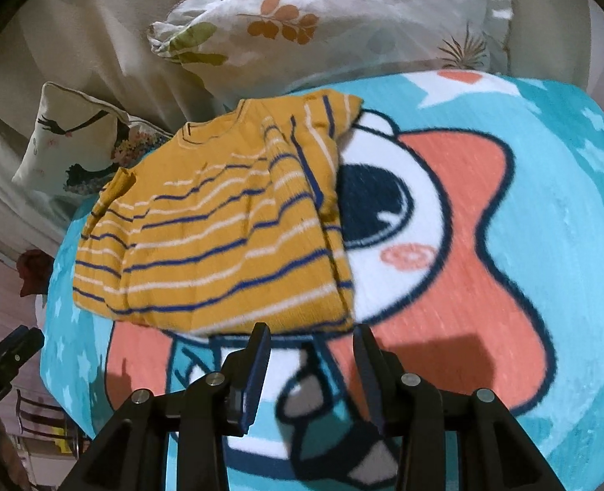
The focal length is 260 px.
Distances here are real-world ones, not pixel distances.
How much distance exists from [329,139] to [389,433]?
208mm

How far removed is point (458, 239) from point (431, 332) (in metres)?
0.069

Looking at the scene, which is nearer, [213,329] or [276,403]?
[276,403]

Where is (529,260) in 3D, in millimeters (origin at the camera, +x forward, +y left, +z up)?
(129, -160, -7)

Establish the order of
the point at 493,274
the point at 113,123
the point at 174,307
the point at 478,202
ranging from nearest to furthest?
the point at 493,274 → the point at 478,202 → the point at 174,307 → the point at 113,123

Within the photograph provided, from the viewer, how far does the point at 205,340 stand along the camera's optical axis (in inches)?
7.67

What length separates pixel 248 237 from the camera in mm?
189

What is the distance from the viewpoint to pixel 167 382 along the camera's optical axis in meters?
0.189

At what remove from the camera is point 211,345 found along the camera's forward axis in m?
0.191

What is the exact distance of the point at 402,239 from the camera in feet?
0.575

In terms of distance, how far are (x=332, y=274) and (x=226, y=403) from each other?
0.320ft

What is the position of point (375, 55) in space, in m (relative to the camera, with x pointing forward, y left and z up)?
(0.248, -0.088, 0.239)

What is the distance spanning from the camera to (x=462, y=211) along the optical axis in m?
0.166

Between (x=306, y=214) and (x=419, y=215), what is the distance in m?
0.086

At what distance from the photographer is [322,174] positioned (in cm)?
18.8

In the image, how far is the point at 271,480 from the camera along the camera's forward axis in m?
0.124

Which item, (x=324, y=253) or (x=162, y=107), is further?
(x=162, y=107)

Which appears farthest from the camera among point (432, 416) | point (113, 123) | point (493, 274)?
point (113, 123)

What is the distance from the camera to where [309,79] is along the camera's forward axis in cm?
29.6

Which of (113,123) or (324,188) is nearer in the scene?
(324,188)

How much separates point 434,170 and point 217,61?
30.2 cm

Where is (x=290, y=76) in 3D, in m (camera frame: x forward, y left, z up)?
(0.294, 0.018, 0.228)

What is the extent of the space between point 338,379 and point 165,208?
8.68 inches
